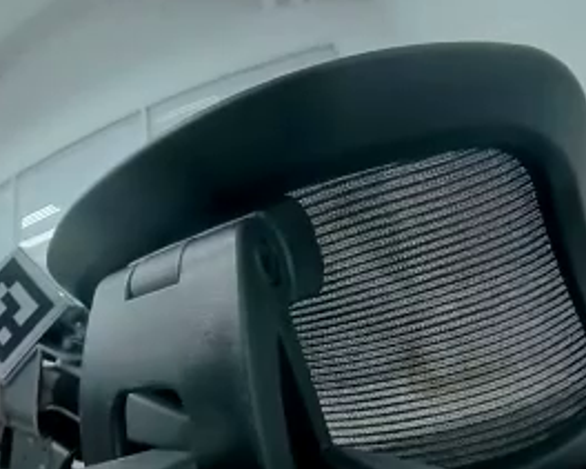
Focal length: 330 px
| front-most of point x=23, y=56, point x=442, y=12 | Point x=442, y=12 |
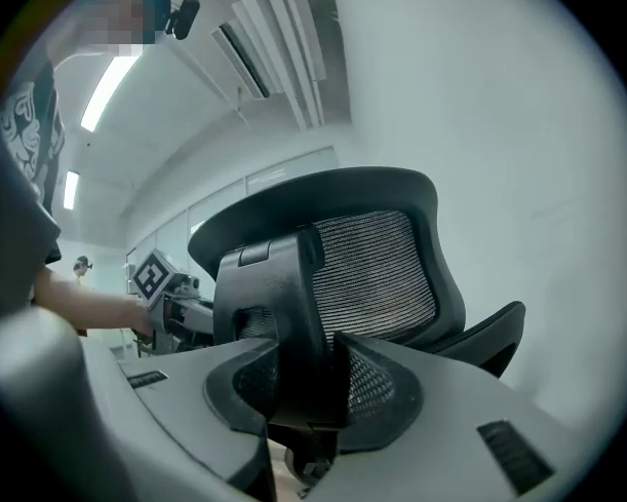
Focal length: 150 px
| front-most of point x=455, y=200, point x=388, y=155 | Point x=455, y=200 |
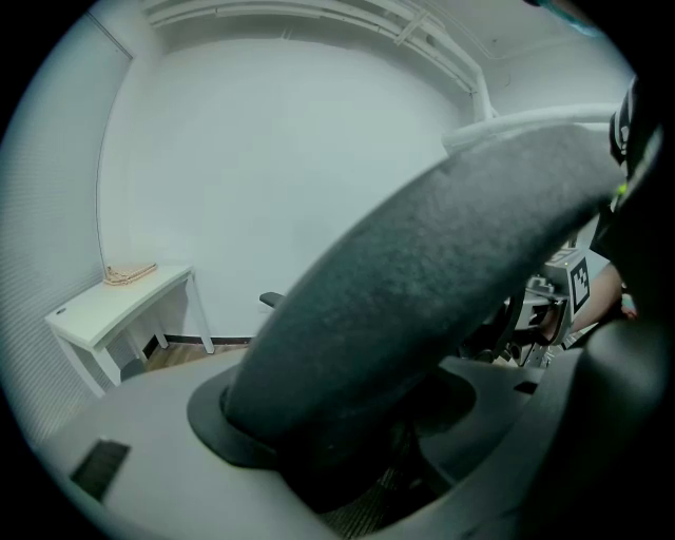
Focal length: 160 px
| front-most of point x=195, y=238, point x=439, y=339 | Point x=439, y=339 |
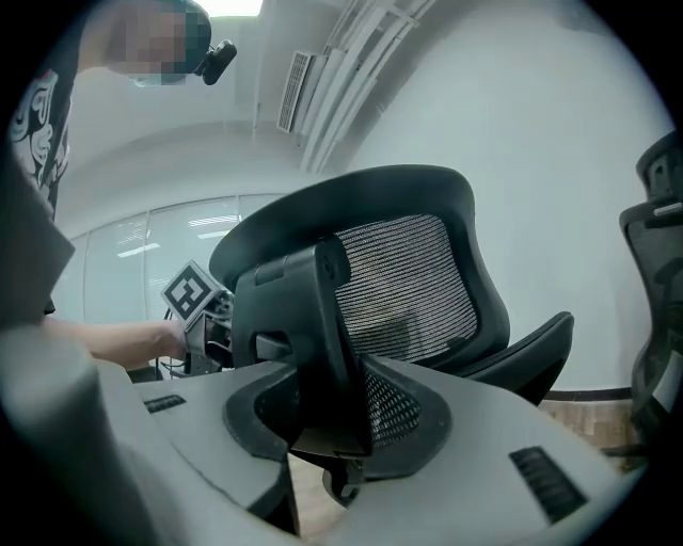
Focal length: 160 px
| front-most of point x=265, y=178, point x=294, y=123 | Point x=294, y=123 |
